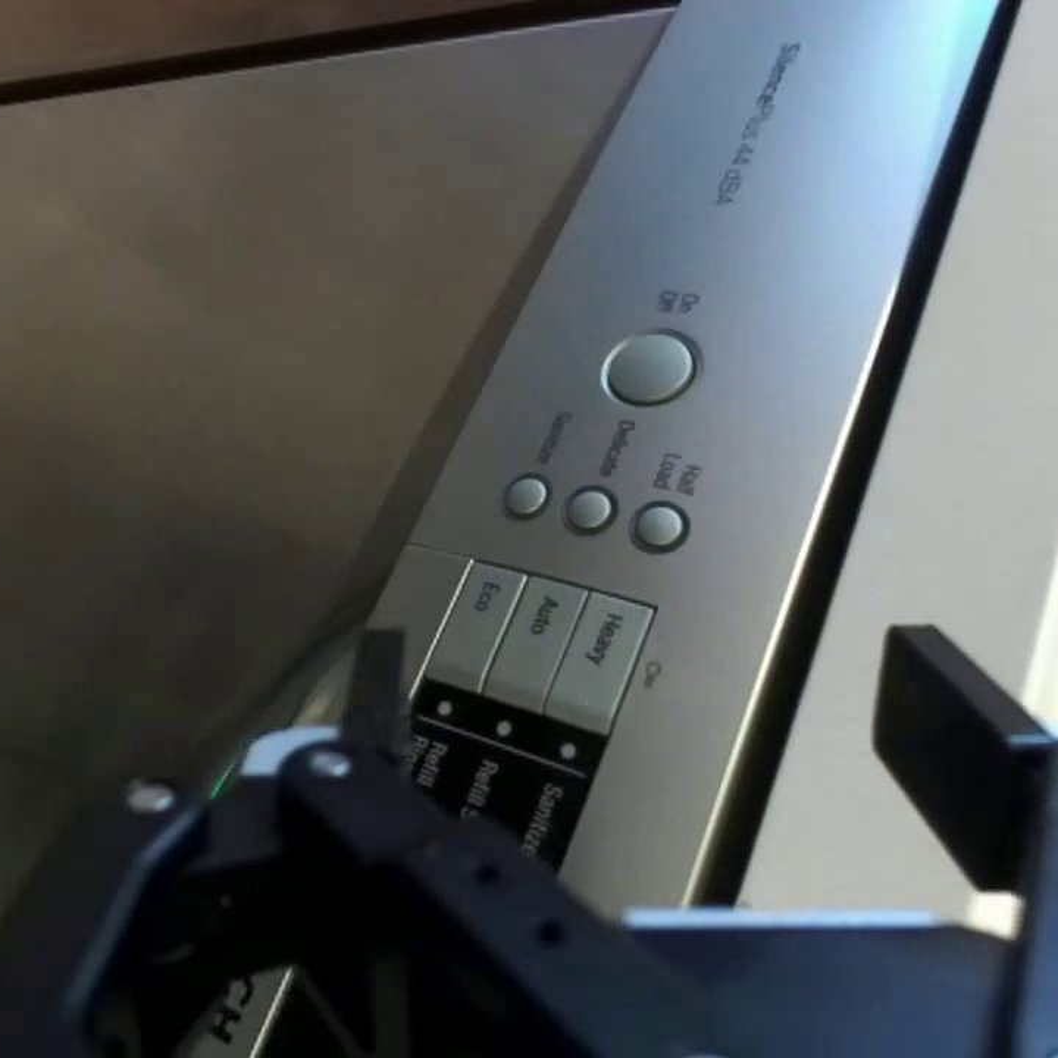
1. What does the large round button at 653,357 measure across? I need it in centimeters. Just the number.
2.2
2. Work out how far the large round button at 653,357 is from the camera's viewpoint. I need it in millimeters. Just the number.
265
